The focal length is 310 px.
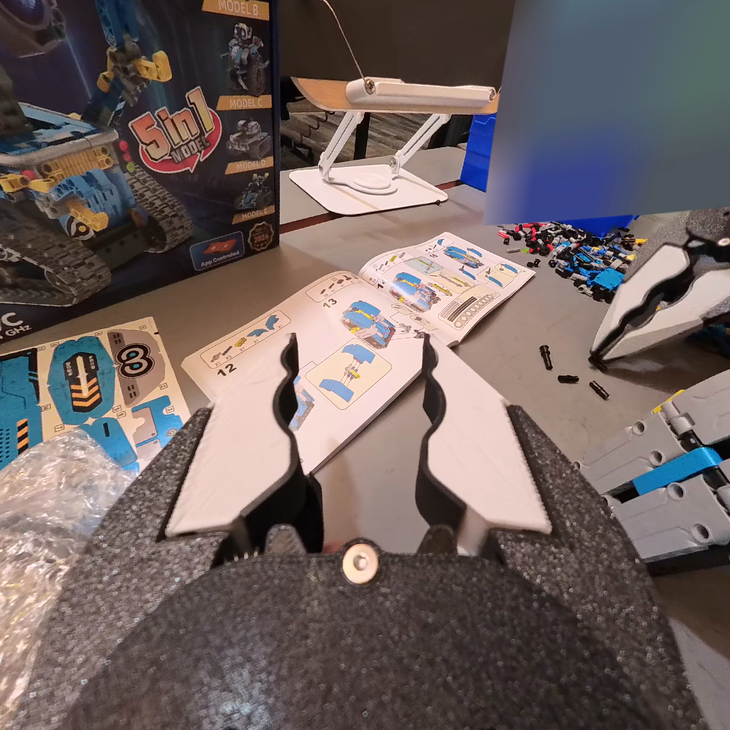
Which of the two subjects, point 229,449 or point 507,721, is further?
point 229,449

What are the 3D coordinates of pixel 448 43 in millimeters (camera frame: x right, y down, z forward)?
(94, -363, 346)

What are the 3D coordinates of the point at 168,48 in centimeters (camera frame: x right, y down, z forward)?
(-11.6, -18.7, 18.1)

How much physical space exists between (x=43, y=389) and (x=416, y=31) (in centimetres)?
46.6

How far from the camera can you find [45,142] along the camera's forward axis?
168mm

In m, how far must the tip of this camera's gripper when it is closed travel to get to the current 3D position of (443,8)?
0.417

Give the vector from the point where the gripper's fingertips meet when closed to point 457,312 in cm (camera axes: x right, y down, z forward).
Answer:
(8.5, -3.4, 12.9)

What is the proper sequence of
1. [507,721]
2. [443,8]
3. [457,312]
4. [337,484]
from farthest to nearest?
1. [443,8]
2. [457,312]
3. [337,484]
4. [507,721]

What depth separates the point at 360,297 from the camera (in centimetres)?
26.6

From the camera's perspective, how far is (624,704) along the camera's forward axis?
0.125ft

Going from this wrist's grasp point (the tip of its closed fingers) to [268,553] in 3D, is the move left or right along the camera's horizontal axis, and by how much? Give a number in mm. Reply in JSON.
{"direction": "left", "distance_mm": 18}

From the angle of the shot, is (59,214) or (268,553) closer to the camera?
(268,553)

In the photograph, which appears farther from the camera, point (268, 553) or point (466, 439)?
point (466, 439)

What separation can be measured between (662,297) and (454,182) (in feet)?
1.378

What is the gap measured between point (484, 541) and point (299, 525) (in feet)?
0.404

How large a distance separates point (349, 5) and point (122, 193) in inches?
10.76

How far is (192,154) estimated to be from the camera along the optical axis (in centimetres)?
22.5

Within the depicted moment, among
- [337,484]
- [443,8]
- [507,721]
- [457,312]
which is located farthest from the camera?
[443,8]

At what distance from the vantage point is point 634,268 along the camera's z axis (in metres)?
0.263

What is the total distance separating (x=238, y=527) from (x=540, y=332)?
31.5 centimetres

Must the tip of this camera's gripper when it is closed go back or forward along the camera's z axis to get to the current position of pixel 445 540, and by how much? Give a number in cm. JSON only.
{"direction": "back", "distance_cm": 9.5}

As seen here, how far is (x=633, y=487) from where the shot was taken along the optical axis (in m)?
0.160

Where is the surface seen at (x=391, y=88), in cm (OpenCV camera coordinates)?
(2.7, -28.3, 31.3)

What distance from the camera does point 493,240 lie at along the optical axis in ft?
1.392

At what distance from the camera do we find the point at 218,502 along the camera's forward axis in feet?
0.213

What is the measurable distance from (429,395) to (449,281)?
9.28 inches

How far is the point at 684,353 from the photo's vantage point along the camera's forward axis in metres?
0.305
